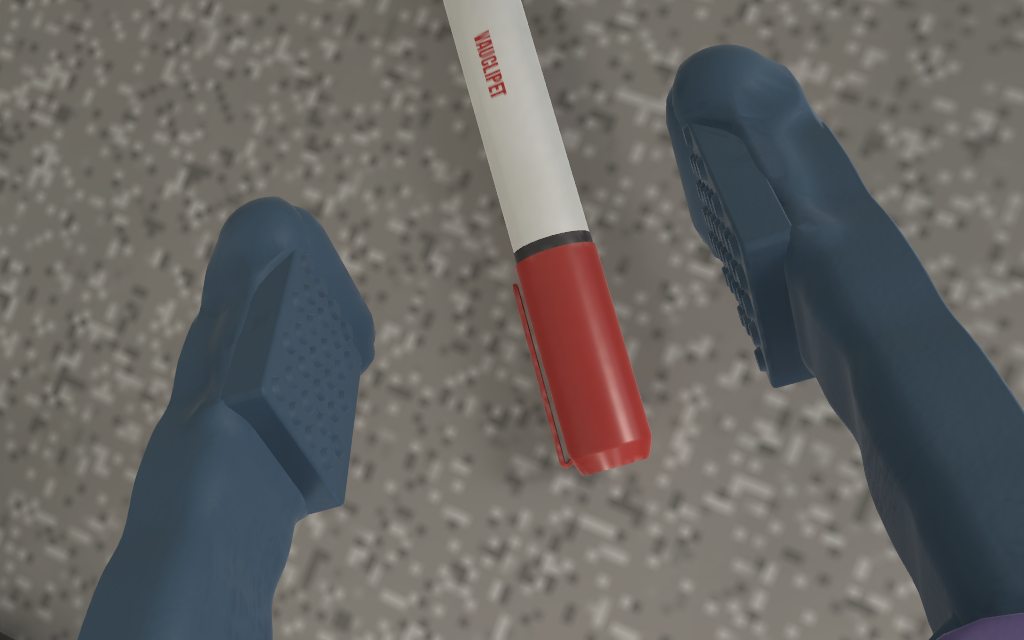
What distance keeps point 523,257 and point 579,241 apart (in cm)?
1.2

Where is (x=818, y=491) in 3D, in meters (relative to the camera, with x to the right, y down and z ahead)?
(0.064, 0.036, 0.195)

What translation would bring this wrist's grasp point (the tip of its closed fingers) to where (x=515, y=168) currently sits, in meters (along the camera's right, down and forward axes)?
(0.001, -0.017, 0.062)

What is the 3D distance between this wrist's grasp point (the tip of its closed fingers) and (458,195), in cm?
8.4

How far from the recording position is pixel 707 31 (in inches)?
8.22

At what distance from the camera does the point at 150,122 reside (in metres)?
0.23

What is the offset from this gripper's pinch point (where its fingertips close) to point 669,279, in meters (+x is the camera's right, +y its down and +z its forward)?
(0.035, 0.006, 0.070)

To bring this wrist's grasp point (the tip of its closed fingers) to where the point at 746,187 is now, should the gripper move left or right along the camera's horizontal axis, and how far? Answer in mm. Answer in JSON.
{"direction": "right", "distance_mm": 26}

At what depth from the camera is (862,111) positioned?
0.658ft

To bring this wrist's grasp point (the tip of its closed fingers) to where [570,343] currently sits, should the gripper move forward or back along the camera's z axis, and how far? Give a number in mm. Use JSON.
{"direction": "forward", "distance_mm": 55}

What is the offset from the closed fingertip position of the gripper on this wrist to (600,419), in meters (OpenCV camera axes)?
(0.018, 0.035, 0.052)

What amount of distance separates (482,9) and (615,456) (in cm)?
10.0

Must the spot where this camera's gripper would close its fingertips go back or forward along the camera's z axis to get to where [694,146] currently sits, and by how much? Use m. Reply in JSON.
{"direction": "back", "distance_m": 0.018}

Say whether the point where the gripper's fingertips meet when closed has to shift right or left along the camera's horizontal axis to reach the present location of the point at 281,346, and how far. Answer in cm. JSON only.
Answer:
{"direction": "left", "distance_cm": 2.7}

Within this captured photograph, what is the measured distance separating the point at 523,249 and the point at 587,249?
0.53 inches

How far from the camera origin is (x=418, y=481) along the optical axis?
21.2 centimetres

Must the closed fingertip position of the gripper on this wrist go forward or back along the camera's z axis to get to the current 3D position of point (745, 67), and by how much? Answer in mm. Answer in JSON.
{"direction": "back", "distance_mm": 20}

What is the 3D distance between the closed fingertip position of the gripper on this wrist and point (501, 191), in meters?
0.07

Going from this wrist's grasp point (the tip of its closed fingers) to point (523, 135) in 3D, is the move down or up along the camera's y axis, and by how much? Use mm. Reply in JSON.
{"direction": "up", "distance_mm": 24}

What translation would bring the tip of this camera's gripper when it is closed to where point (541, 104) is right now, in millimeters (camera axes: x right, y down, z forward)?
(7, -32, 65)
